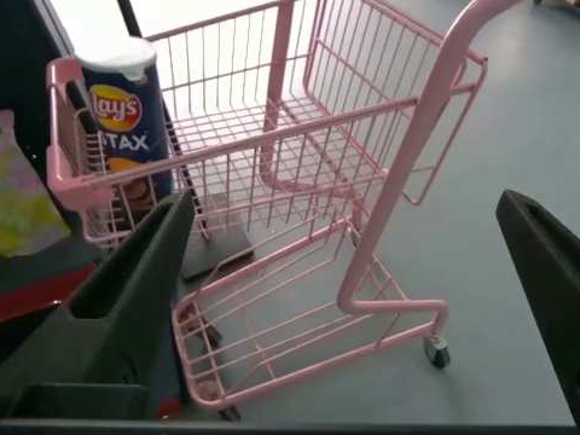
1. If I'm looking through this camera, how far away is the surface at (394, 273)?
Roughly 1172 mm from the viewpoint.
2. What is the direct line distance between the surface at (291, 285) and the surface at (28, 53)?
Just about 788 mm.
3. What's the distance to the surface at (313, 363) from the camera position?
Roughly 974 mm.
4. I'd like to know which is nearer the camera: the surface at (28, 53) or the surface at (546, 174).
the surface at (28, 53)
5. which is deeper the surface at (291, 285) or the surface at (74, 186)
Probably the surface at (291, 285).
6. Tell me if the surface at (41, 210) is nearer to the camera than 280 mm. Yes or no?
No.
